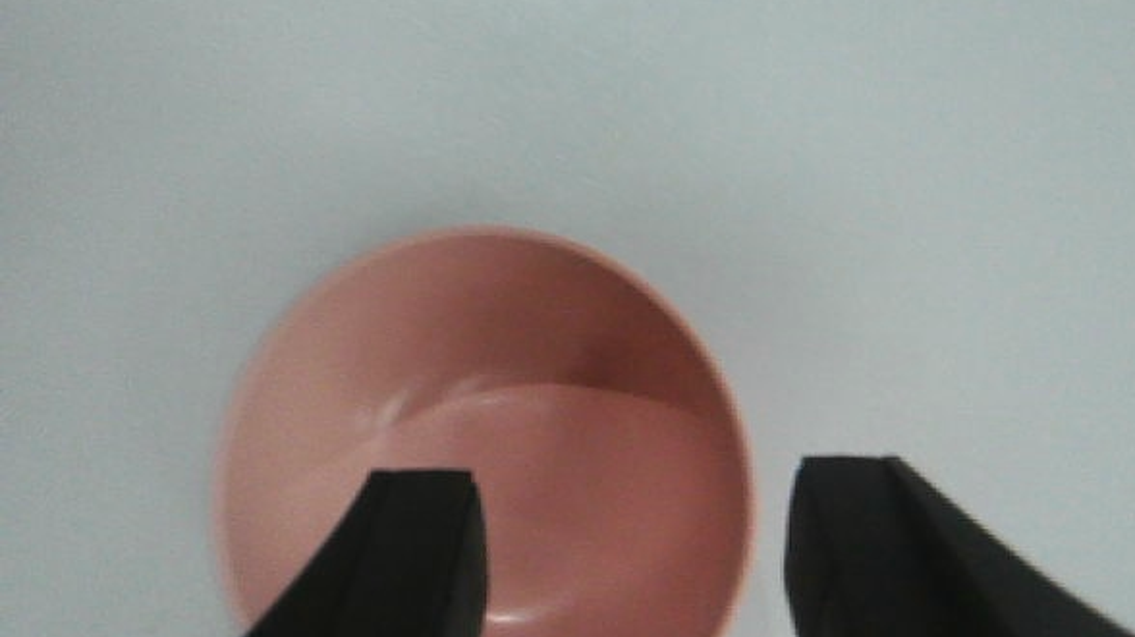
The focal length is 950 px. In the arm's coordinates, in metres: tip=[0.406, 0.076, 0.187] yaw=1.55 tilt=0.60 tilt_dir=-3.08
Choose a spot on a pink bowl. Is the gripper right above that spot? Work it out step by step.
Pink bowl: at (498, 354)
Spot straight below the gripper: (663, 518)
Error right in the image ≈ -0.043 m
Error up in the image ≈ 0.044 m
Image right, in the arm's axes = (cos(yaw), sin(yaw)) = (cos(1.55), sin(1.55)) = (0.021, 1.000)
Image up, in the arm's axes = (-sin(yaw), cos(yaw)) = (-1.000, 0.021)
Move = error right × image right + error up × image up = -0.043 × (0.021, 1.000) + 0.044 × (-1.000, 0.021) = (-0.045, -0.042) m
New position = tip + move = (0.406, 0.076) + (-0.045, -0.042) = (0.361, 0.034) m
Length of the move = √((-0.045)² + (-0.042)²) = 0.062 m
Lined up (within 0.02 m)? 0.062 ≥ 0.02, so no
